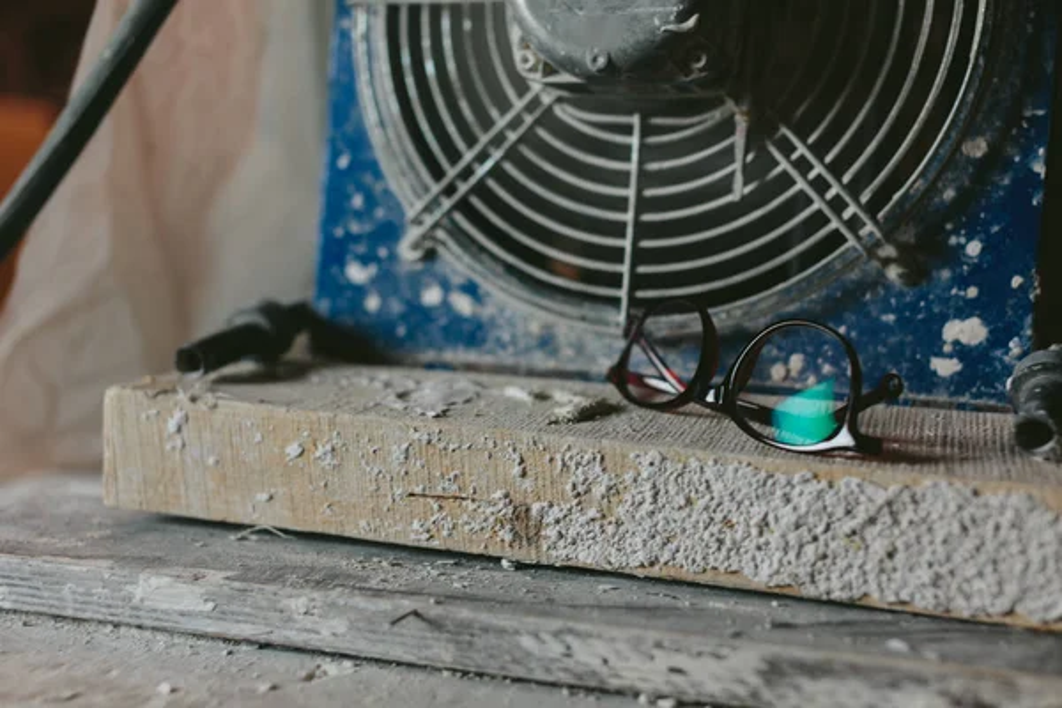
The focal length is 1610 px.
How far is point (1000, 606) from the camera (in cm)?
63.4
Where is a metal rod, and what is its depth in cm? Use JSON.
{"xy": [632, 218], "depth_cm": 78.5}
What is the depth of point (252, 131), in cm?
96.5
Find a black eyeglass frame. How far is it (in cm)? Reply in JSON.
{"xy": [740, 370], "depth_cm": 68.6}
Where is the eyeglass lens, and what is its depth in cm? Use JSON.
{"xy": [795, 386], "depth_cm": 77.5}
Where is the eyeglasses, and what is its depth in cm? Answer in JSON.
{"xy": [758, 384], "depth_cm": 78.0}
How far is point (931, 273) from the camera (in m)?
0.755
